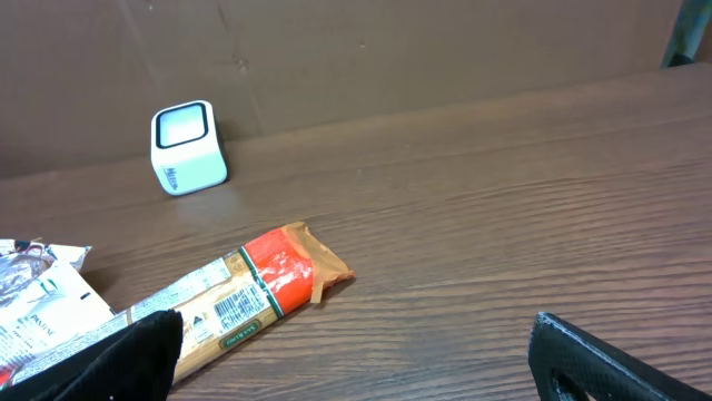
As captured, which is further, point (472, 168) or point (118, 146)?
point (118, 146)

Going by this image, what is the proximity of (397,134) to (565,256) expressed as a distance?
12.20 inches

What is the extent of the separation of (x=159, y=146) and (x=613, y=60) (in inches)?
27.96

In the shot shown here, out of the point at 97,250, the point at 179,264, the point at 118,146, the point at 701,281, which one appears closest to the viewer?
the point at 701,281

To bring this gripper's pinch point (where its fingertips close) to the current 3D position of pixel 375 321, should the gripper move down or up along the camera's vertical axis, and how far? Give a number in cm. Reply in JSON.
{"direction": "down", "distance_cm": 6.4}

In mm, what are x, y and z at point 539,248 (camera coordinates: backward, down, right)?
(-323, 45, 168)

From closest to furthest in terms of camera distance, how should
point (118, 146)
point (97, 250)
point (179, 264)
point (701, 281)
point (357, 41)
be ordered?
1. point (701, 281)
2. point (179, 264)
3. point (97, 250)
4. point (357, 41)
5. point (118, 146)

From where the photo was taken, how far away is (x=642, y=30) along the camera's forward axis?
1.822 feet

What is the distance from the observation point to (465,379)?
0.793 feet

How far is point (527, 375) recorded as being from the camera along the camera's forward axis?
236 mm

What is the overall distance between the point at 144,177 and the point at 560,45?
69.7cm

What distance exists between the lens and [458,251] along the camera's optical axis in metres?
0.337

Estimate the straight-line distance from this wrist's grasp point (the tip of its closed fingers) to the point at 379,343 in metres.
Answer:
0.195

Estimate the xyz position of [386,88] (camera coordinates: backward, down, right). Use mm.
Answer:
(-599, -183, 56)

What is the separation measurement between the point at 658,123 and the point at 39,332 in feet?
2.293

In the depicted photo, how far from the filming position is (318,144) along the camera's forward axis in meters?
0.573

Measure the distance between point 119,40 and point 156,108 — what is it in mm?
112

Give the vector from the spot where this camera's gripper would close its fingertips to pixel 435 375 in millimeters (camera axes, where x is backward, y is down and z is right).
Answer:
(-152, 87, 57)

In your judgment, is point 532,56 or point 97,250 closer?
point 97,250

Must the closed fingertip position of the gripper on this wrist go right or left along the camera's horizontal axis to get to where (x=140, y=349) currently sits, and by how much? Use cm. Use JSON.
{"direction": "left", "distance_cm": 4.6}

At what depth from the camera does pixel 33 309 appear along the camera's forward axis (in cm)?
29.0

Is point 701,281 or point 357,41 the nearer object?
point 701,281

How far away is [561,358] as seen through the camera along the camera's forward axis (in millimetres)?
80

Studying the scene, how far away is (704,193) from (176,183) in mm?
602

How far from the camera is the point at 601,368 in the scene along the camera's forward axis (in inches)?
2.66

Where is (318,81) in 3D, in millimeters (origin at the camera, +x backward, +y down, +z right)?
(-592, -192, -56)

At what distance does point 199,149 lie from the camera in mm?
487
